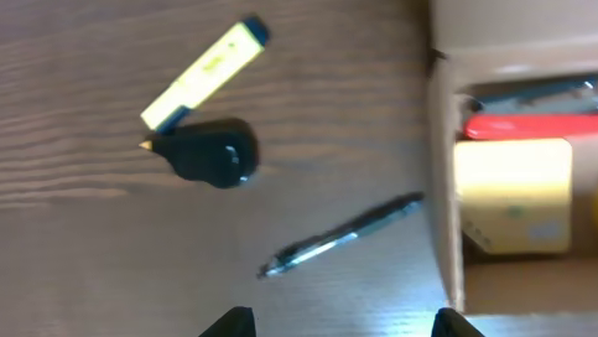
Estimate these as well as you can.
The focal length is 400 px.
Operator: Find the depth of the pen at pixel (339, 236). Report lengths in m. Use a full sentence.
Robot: From the viewpoint of this photo, the pen at pixel (339, 236) is 0.310 m away.
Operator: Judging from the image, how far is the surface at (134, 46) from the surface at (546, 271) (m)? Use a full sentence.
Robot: The surface at (134, 46) and the surface at (546, 271) sit about 0.354 m from each other.
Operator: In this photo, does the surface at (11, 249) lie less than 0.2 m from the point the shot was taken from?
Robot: No.
